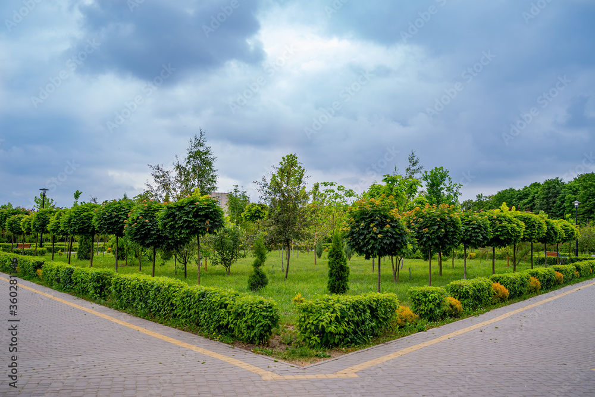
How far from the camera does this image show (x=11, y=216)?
29.9 meters

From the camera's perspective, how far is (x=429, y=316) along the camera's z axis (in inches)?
397

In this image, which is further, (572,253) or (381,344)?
(572,253)

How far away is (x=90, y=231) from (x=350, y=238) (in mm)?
14068

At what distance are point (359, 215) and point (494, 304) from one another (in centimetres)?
620

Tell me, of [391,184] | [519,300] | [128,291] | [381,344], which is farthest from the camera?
[391,184]

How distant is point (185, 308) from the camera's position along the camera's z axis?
916 centimetres

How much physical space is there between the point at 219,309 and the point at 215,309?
0.15 m

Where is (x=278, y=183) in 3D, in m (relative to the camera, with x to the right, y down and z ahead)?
(-1.04, -0.80, 19.98)

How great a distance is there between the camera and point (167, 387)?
5156 millimetres

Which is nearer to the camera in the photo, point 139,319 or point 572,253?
point 139,319

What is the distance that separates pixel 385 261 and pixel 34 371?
94.3 ft

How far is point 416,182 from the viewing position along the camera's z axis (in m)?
18.7

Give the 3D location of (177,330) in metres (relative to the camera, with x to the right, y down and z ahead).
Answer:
(-2.90, 3.18, 9.02)

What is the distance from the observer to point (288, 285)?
51.0 feet

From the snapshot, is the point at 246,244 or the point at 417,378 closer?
the point at 417,378

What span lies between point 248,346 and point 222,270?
627 inches

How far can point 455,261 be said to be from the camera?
1335 inches

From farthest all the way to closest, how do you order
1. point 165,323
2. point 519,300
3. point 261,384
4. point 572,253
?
1. point 572,253
2. point 519,300
3. point 165,323
4. point 261,384

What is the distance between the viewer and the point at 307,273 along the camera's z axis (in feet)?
70.0

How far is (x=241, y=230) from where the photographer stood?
852 inches

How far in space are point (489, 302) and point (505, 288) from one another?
1.19m

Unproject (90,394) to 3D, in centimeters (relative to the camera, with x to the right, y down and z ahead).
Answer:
(-270, 255, 486)
